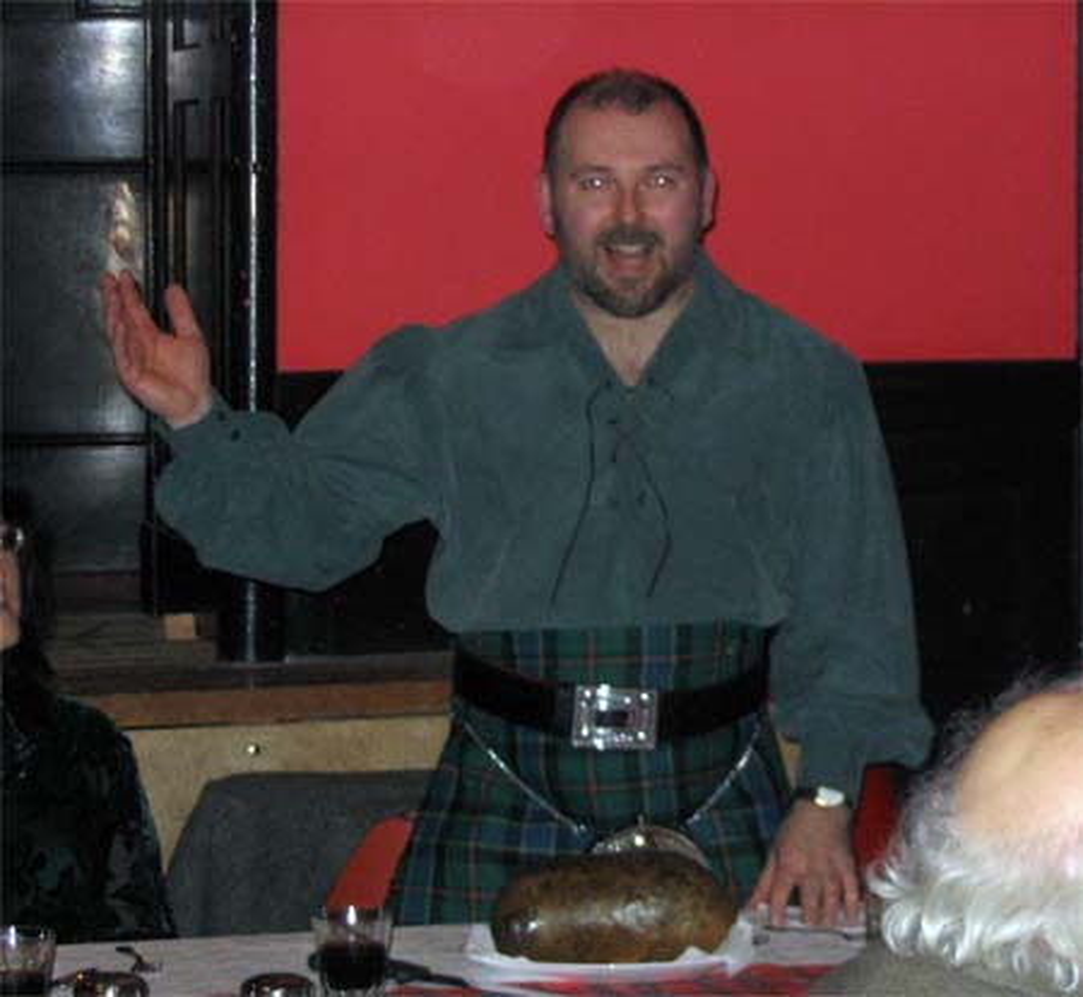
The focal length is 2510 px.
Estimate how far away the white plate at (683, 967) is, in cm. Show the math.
Opposite edges: (464, 953), (755, 951)
True size ≈ 27.4 cm
Apparent size = sqrt((755 - 464)^2 + (953 - 951)^2) = 291 px
Depth = focal length * true size / apparent size = 2510 * 27.4 / 291 = 236.3 cm
